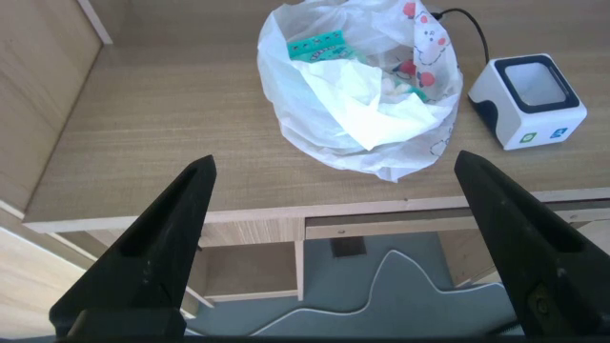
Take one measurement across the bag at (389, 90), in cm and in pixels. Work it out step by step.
Physical size ≈ 25.6 cm
Opposite edges: (264, 90), (460, 90)
Size in the image = 460 - 264 = 196 px
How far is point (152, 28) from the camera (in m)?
0.539
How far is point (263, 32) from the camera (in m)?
0.379
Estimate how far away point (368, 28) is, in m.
0.482
